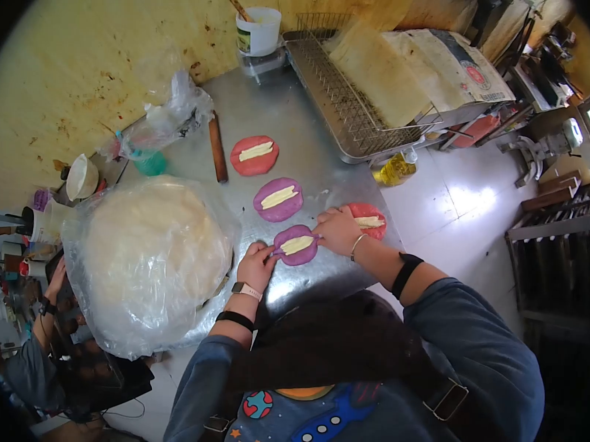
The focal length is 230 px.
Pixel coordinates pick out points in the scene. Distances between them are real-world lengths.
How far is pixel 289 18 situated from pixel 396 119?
0.51 meters

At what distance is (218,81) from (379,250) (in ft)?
2.41

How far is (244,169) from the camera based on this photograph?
0.57m

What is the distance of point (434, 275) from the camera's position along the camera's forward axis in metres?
0.32

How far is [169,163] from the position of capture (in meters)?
0.63

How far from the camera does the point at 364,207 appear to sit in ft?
1.75

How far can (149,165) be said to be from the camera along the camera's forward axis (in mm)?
540

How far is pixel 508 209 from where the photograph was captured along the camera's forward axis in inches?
53.62

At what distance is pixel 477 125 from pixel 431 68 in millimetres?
720

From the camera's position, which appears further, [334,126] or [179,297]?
[334,126]

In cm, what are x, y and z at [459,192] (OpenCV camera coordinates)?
(125.4, -21.6, 138.3)

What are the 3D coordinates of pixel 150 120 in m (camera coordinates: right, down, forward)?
(-0.438, -0.298, 0.529)

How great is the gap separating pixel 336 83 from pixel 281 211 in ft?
1.34

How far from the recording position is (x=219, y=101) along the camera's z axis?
0.64 metres

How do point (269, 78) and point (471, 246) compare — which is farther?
point (471, 246)

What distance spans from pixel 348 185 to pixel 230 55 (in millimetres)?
593

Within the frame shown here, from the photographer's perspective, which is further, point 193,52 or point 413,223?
point 413,223

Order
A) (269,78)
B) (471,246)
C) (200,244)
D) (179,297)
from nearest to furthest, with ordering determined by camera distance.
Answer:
(179,297), (200,244), (269,78), (471,246)

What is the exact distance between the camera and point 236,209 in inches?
22.03

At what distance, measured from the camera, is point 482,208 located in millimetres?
1366

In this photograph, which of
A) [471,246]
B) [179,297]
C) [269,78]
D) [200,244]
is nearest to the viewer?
[179,297]

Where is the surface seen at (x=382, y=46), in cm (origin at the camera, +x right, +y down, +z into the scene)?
(25.2, -51.1, 47.6)

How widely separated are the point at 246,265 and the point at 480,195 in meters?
1.90
